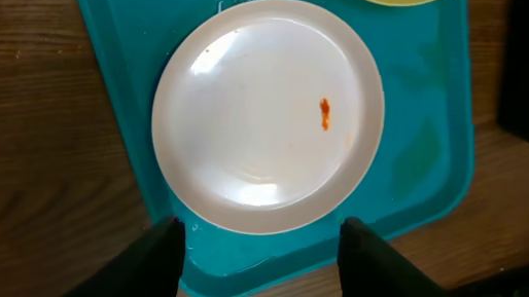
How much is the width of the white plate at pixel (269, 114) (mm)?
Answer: 188 mm
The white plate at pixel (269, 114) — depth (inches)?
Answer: 10.7 in
